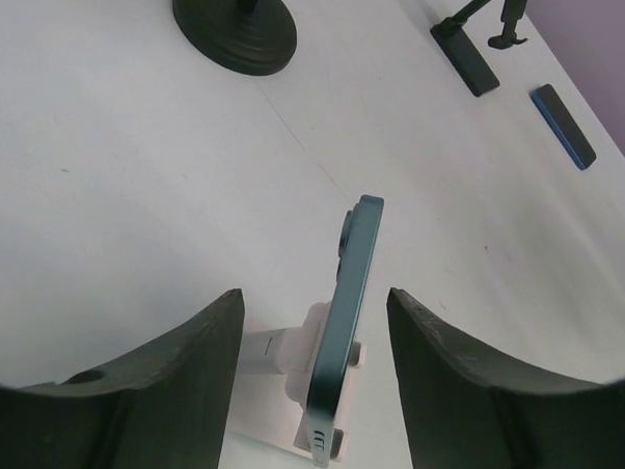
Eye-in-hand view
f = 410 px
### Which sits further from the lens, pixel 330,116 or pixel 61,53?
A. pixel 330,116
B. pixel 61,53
A. pixel 330,116

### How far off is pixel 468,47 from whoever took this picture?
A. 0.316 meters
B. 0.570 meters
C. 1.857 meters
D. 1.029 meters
B. 0.570 meters

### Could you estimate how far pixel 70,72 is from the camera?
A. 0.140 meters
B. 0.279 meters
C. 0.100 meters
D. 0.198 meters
B. 0.279 meters

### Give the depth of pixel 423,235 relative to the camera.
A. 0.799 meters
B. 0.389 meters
B. 0.389 meters

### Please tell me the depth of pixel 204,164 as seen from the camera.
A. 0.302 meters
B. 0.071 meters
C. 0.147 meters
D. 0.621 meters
A. 0.302 meters

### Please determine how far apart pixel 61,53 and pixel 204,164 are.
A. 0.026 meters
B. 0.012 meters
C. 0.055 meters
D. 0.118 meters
D. 0.118 meters

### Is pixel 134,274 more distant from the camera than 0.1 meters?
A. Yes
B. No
A. Yes

